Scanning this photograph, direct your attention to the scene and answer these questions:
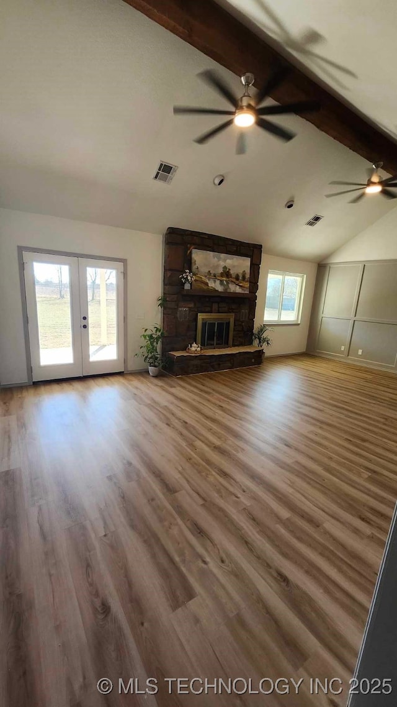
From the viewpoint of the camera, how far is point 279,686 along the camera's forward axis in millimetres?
1098

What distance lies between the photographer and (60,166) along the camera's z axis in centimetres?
339

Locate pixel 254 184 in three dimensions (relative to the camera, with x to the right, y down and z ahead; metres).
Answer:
(0.88, -2.67, 4.27)

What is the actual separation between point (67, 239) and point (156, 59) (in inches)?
103

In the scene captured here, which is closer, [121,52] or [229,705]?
[229,705]

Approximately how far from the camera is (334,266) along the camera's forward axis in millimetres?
7281

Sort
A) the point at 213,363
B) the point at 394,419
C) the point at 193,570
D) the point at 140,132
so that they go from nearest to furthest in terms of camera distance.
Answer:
the point at 193,570 → the point at 140,132 → the point at 394,419 → the point at 213,363

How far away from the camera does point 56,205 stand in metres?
3.95

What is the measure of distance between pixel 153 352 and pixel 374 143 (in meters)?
4.64

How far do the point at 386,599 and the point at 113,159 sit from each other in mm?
4405

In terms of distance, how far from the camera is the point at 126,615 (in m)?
1.31

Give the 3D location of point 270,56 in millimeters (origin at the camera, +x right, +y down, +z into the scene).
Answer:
(685, -2815, 2564)

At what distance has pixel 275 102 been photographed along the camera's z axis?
121 inches

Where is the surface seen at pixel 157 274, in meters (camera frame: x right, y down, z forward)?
(-0.78, -1.51, 5.17)

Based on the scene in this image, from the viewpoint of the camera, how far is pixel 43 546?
5.40ft

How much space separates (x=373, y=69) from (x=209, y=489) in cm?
398

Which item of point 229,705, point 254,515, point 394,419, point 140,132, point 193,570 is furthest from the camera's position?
point 394,419

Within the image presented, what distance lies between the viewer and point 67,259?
430cm

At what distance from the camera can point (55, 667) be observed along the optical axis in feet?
3.67

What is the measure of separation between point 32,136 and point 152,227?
2.15m

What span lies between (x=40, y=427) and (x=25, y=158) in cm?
315

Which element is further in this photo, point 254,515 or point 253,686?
point 254,515

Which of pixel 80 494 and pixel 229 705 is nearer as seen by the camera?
pixel 229 705
